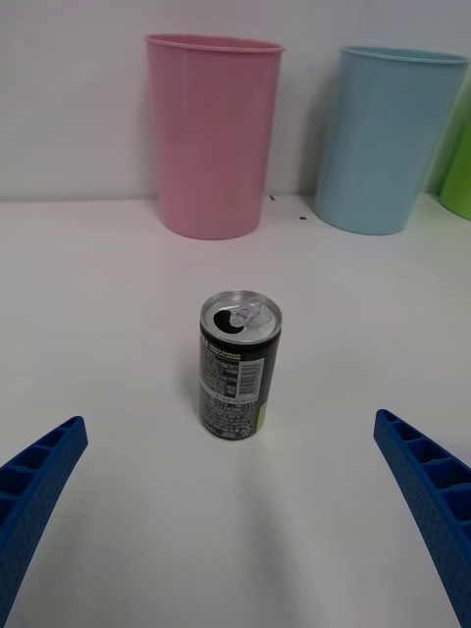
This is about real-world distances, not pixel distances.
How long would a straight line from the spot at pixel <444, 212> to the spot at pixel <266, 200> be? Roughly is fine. They're about 31 centimetres apart.
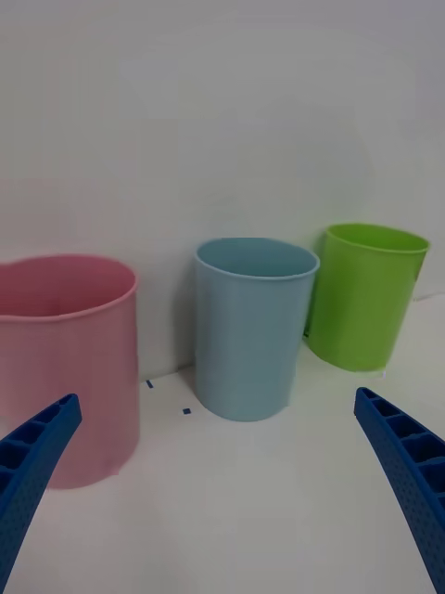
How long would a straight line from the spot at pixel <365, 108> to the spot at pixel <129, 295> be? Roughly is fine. They're about 50 centimetres apart.
